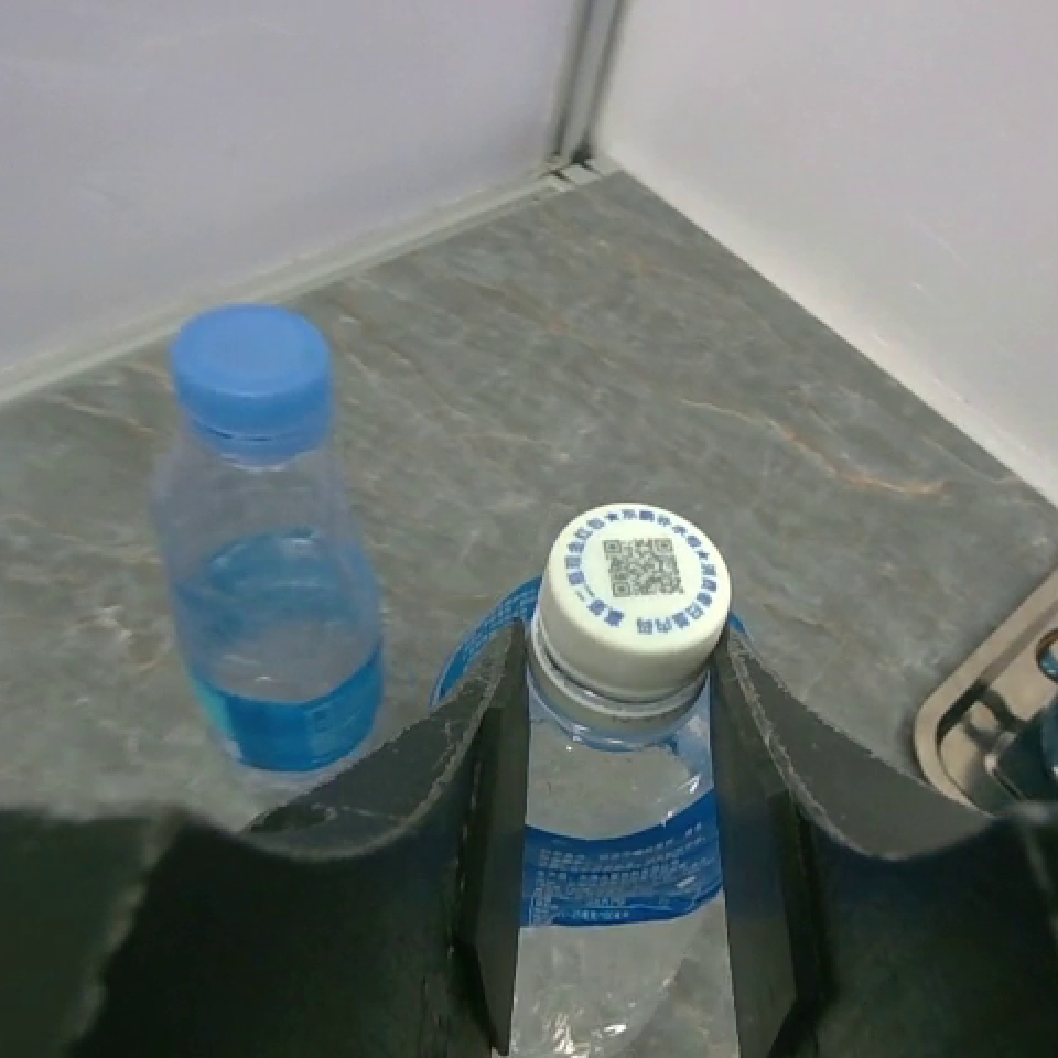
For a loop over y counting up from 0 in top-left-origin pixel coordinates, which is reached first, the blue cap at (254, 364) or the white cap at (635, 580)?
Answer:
the blue cap
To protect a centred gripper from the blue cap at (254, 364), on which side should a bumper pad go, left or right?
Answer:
left
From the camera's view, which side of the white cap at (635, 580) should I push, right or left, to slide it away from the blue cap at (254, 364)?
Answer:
left
